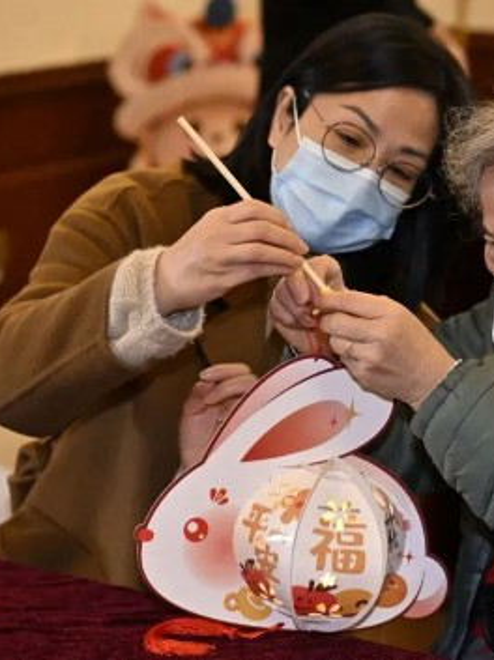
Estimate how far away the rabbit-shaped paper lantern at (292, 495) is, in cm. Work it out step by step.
Edges: (140, 571), (444, 571)
True size ≈ 24.1 cm
Size in the image = 444 - 140 = 304 px
Focal length ≈ 2560 px
Distance = focal length * true size / size in the image = 2560 * 24.1 / 304 = 202.9 cm
